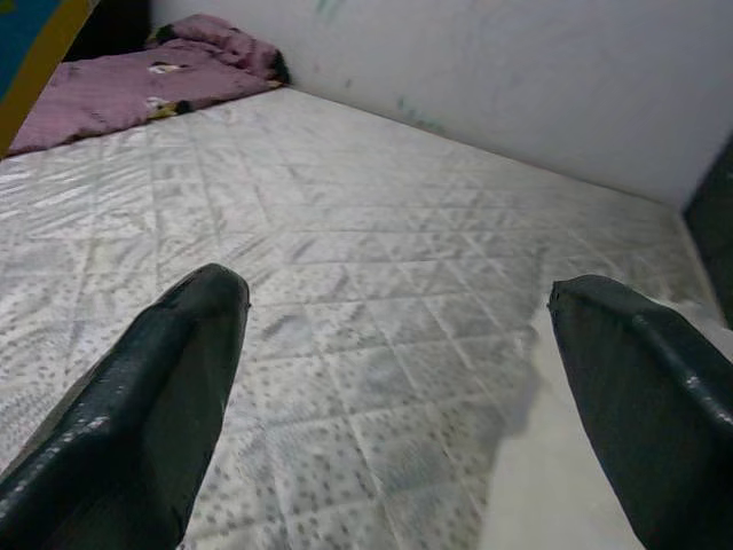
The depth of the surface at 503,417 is 23.0 inches.
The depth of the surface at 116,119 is 42.0 inches.
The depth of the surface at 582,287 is 3.6 inches.
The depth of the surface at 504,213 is 41.4 inches.
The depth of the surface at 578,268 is 35.7 inches.
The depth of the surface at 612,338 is 3.1 inches.
